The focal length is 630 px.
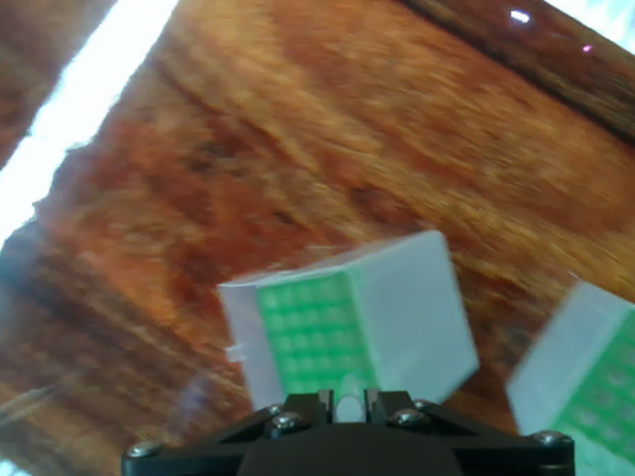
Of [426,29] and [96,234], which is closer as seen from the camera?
[426,29]

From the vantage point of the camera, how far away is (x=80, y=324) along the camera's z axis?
0.577 meters

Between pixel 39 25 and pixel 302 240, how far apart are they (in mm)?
289

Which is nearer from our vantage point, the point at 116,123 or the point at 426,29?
the point at 426,29

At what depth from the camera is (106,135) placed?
0.556 m

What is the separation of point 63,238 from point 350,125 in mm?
272

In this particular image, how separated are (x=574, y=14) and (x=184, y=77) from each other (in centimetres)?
31.9

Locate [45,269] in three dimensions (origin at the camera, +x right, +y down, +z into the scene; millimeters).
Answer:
(-238, 27, 573)

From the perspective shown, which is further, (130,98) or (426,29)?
(130,98)

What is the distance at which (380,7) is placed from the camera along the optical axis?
493 mm

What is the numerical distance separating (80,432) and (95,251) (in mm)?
166

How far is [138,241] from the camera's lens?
562 millimetres

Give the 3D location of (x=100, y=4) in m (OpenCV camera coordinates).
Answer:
(-0.183, -0.198, 0.546)

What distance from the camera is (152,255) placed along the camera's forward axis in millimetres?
558

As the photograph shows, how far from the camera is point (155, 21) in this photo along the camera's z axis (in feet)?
1.779

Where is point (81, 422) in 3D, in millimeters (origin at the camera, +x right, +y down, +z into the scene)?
(-212, 166, 588)

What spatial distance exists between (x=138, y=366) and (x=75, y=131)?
213mm

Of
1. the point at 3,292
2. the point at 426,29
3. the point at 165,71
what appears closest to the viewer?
the point at 426,29

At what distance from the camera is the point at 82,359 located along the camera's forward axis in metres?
0.582

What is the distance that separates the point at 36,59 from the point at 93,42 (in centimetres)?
5.1

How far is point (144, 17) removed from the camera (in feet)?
1.782

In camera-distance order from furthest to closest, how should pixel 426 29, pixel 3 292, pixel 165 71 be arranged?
pixel 3 292 > pixel 165 71 > pixel 426 29

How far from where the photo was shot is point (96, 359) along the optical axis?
58.0cm
